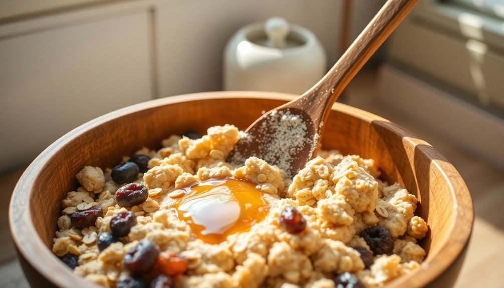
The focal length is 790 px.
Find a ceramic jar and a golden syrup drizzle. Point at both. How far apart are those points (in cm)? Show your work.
Ceramic jar: at (273, 58), depth ~ 68.4 cm
Golden syrup drizzle: at (221, 208), depth ~ 44.7 cm
Gap in the image plane ~ 11.7 cm
Depth gap = 68.4 - 44.7 = 23.7 cm
Straight-line distance = sqrt(gap in the image plane**2 + depth gap**2) = sqrt(11.7**2 + 23.7**2) = 26.4 cm
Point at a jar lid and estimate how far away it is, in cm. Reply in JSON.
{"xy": [278, 34], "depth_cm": 69.8}
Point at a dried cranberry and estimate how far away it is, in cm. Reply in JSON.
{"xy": [141, 258], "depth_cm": 39.4}
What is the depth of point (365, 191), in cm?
43.3
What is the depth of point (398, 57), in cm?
82.0
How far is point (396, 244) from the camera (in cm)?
43.7
